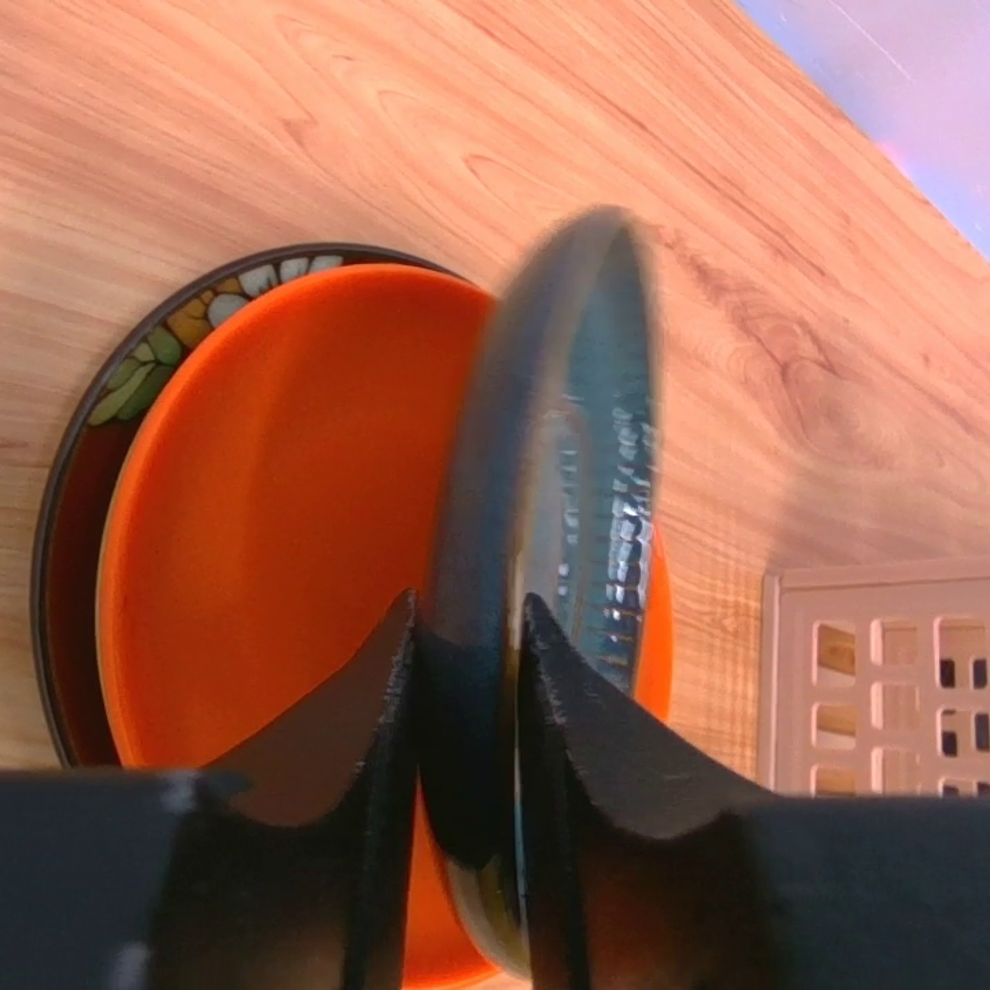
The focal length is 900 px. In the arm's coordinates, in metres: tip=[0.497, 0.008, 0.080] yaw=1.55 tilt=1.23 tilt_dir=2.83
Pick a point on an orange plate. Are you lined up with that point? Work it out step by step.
Orange plate: at (285, 538)
Spot straight below the gripper: (283, 643)
Error right in the image ~ -0.015 m
Error up in the image ~ 0.018 m
Image right, in the arm's axes = (cos(yaw), sin(yaw)) = (cos(1.55), sin(1.55)) = (0.021, 1.000)
Image up, in the arm's axes = (-sin(yaw), cos(yaw)) = (-1.000, 0.021)
Move = error right * image right + error up * image up = -0.015 * (0.021, 1.000) + 0.018 * (-1.000, 0.021) = (-0.018, -0.015) m
Target = tip + move = (0.497, 0.008) + (-0.018, -0.015) = (0.479, -0.007) m
Length of the move = sqrt((-0.018)**2 + (-0.015)**2) = 0.023 m
Lined up (within 0.02 m)? 0.023 >= 0.02, so no
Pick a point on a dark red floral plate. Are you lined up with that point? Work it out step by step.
Dark red floral plate: at (99, 402)
Spot straight below the gripper: (283, 643)
Error right in the image ~ -0.054 m
Error up in the image ~ 0.035 m
Image right, in the arm's axes = (cos(yaw), sin(yaw)) = (cos(1.55), sin(1.55)) = (0.021, 1.000)
Image up, in the arm's axes = (-sin(yaw), cos(yaw)) = (-1.000, 0.021)
Move = error right * image right + error up * image up = -0.054 * (0.021, 1.000) + 0.035 * (-1.000, 0.021) = (-0.036, -0.053) m
Target = tip + move = (0.497, 0.008) + (-0.036, -0.053) = (0.461, -0.045) m
Length of the move = sqrt((-0.036)**2 + (-0.053)**2) = 0.064 m
Lined up (within 0.02 m)? 0.064 >= 0.02, so no
